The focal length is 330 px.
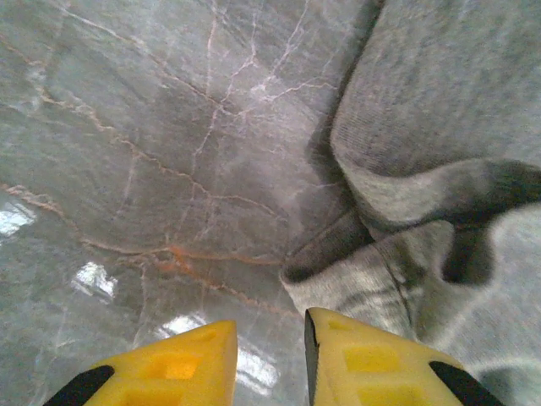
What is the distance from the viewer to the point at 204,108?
0.311 ft

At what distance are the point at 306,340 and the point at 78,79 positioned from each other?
0.299ft

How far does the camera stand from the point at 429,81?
4.28 inches

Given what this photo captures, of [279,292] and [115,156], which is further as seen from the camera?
[279,292]

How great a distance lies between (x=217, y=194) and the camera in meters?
0.101

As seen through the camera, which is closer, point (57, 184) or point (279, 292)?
point (57, 184)

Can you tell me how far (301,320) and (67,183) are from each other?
0.086m

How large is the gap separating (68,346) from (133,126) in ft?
0.226

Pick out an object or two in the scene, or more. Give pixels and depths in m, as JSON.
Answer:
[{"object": "grey marbled worktop", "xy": [127, 170], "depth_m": 0.093}]

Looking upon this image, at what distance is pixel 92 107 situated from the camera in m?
0.088

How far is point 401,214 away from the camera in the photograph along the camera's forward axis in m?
0.105

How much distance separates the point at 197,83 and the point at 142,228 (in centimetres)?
4.5

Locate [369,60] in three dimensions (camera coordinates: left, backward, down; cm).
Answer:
(-3.2, -10.3, -4.5)

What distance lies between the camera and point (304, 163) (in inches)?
4.15

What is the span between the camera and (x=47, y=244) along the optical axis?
92 millimetres

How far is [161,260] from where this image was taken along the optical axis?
0.331 ft

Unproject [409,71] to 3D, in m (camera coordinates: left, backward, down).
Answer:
(-0.046, -0.107, -0.043)
